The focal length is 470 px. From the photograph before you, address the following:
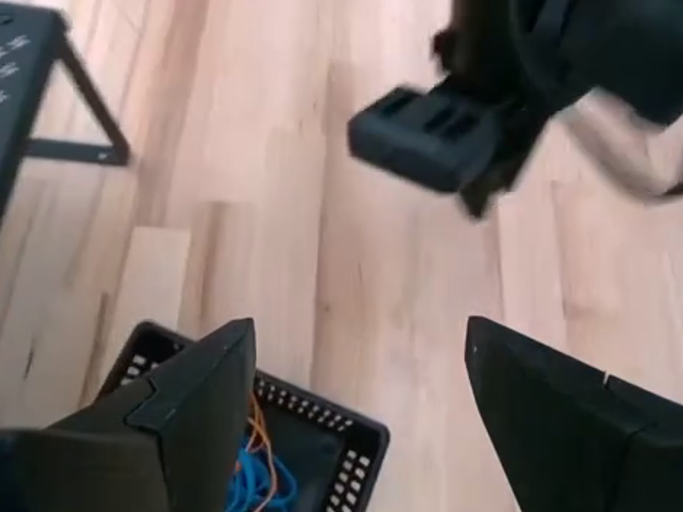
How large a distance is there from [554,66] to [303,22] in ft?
0.917

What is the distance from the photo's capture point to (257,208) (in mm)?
351

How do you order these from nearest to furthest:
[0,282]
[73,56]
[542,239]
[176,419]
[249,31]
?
[176,419], [73,56], [0,282], [542,239], [249,31]

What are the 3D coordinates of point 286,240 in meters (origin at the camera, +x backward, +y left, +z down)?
(-0.345, 0.041, -0.011)

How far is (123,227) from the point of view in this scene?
33.3 centimetres

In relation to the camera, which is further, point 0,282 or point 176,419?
point 0,282

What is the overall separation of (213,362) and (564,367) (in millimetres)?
59

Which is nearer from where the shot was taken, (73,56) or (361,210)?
(73,56)

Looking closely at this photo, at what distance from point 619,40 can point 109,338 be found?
1.042ft

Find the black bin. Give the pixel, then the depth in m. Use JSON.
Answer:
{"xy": [287, 440], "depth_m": 0.297}

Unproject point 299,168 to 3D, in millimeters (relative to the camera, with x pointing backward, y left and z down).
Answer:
(-366, 33, -68)

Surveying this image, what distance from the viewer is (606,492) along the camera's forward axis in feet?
0.210

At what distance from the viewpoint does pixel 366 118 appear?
0.189 meters

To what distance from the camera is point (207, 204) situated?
347 millimetres

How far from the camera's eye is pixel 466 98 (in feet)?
0.654

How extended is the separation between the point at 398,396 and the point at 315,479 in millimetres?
75

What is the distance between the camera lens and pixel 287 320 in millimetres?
326

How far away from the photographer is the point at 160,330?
0.853 ft
